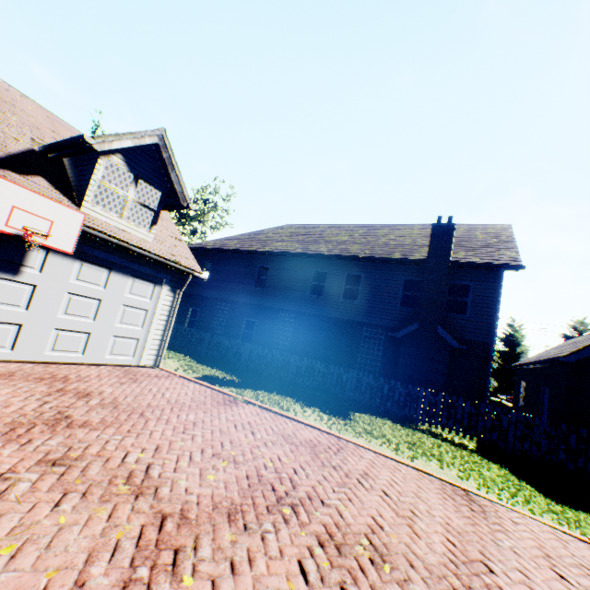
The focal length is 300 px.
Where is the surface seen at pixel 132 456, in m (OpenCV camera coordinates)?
(-2.19, 2.18, 3.97)

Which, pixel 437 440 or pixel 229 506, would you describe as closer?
pixel 229 506

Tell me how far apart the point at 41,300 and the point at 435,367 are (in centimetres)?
1362

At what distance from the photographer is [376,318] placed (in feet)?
48.8

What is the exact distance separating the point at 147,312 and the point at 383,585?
8914 mm

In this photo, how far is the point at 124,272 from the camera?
864 cm

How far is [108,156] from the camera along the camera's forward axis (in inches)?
316

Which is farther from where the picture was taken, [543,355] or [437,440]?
[543,355]

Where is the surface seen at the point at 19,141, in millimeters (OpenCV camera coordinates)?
(-7244, -4041, 7766)

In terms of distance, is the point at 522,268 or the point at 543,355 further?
the point at 543,355

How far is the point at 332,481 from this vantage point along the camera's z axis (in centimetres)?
471

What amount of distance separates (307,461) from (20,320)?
7.05m

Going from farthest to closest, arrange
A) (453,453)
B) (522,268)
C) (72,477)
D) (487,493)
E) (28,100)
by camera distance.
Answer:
1. (522,268)
2. (28,100)
3. (453,453)
4. (487,493)
5. (72,477)

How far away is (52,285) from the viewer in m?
7.15

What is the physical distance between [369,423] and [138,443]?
6.49 metres

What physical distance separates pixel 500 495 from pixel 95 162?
40.9ft

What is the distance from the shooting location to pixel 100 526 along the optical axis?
8.72ft

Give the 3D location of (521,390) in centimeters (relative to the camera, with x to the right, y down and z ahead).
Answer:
(1374, 579, 1791)

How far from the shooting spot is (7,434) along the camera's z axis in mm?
3773

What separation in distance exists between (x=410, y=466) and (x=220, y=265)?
1725 cm

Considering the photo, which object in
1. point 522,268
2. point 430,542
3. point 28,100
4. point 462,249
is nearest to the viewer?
point 430,542

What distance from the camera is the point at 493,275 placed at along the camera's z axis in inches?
512

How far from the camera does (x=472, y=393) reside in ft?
40.4
